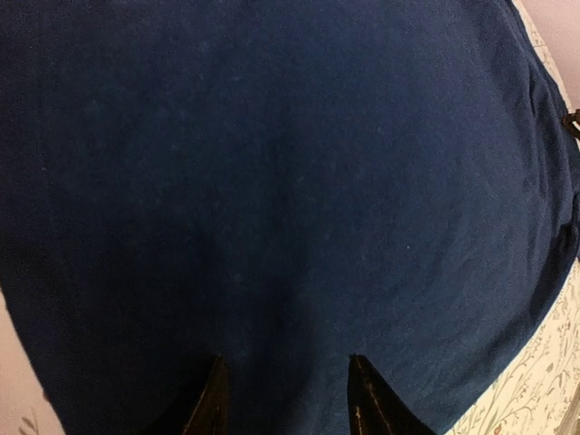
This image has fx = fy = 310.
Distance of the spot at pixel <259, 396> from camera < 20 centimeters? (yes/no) yes
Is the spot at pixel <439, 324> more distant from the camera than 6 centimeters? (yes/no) yes
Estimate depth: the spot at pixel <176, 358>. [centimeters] ~9.0 centimeters
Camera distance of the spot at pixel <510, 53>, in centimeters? ~21.8 centimeters
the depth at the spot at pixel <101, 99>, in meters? ~0.090 meters
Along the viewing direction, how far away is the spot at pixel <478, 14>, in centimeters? ~21.0 centimeters
